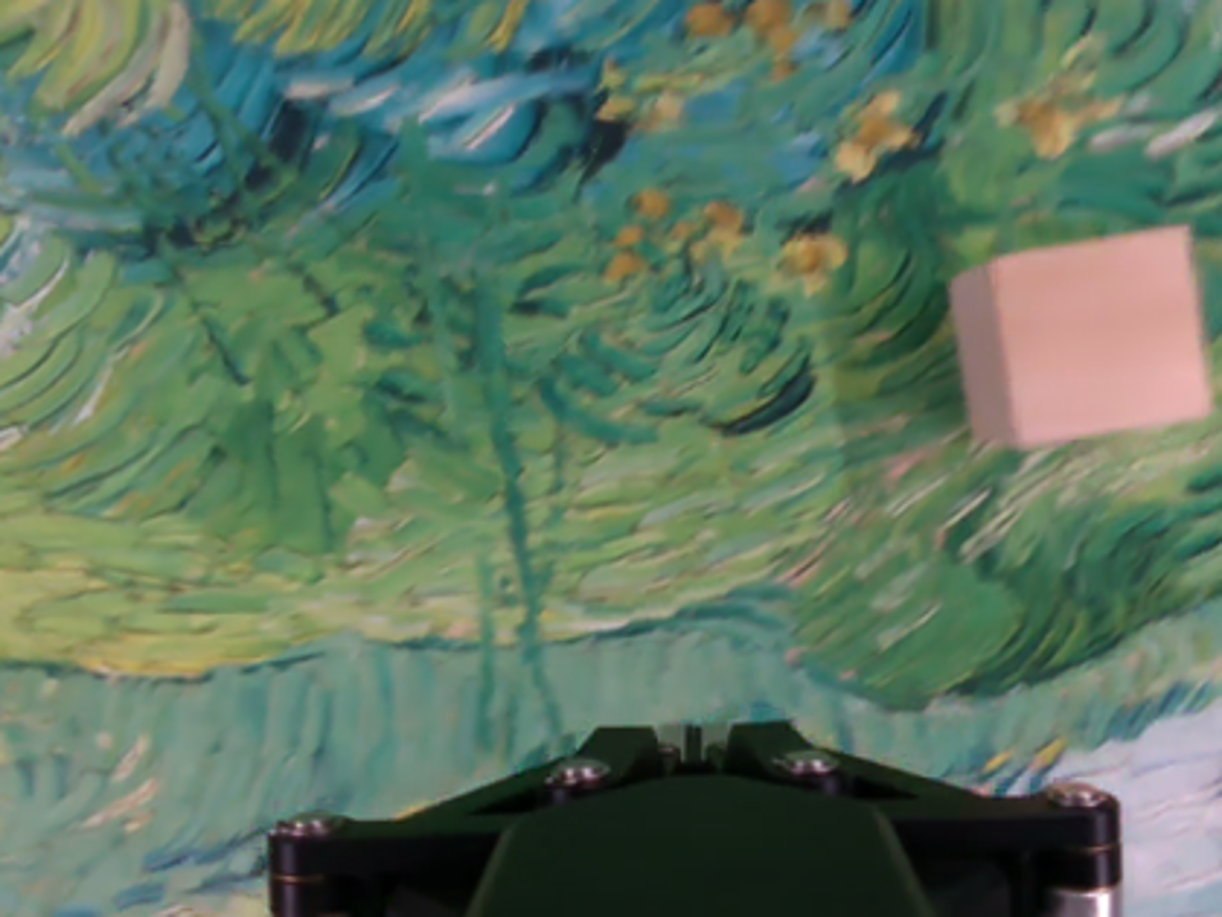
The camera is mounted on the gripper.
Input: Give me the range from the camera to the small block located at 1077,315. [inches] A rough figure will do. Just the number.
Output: 16
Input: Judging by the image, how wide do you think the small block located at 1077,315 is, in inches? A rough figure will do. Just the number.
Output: 3
